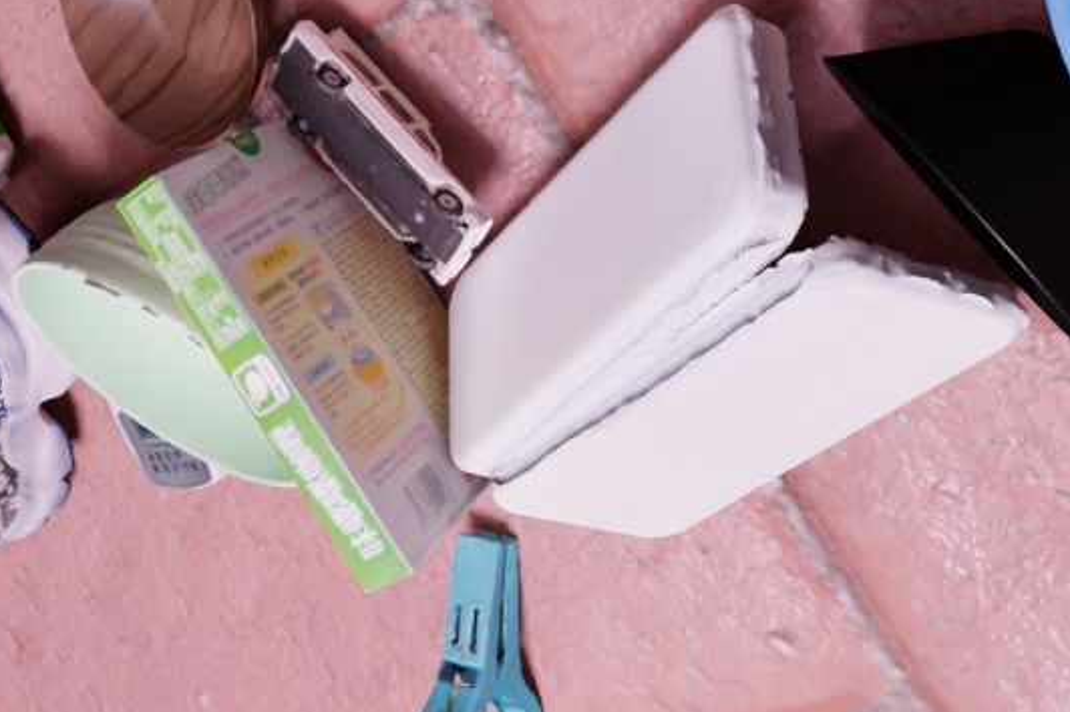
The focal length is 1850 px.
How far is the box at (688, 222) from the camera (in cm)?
66.0
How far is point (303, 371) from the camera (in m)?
0.696
